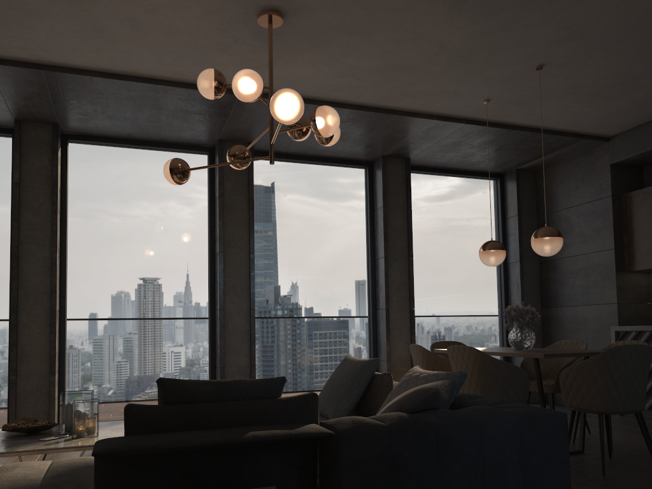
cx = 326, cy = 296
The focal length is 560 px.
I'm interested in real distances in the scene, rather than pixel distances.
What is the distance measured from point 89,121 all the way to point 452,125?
11.7ft

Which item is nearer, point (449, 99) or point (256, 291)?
point (449, 99)

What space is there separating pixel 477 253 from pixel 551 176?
131cm

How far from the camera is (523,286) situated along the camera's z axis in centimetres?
718

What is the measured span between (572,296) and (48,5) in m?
6.01

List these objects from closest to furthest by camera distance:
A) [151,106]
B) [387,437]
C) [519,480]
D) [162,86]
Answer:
[387,437], [519,480], [162,86], [151,106]

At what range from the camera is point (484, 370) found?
396 centimetres

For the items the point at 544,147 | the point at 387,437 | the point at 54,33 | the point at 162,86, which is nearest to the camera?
the point at 387,437

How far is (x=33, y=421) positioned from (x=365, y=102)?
3792mm

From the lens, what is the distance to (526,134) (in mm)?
5987

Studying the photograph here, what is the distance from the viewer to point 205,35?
398cm

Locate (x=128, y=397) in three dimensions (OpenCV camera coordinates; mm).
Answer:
(-2020, 1041, 5763)

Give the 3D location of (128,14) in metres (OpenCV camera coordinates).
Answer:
(-1.30, -1.85, 3.69)

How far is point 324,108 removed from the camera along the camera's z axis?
11.3 feet

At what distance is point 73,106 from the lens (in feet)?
16.5

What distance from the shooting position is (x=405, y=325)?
660 cm

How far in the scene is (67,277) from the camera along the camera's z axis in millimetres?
5645

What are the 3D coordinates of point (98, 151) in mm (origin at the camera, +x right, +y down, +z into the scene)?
(-2357, -1499, 5822)

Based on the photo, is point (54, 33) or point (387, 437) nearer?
point (387, 437)

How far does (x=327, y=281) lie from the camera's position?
659 cm

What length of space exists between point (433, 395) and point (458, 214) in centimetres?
520

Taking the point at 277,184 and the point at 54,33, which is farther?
the point at 277,184

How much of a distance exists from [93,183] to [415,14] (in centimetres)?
368
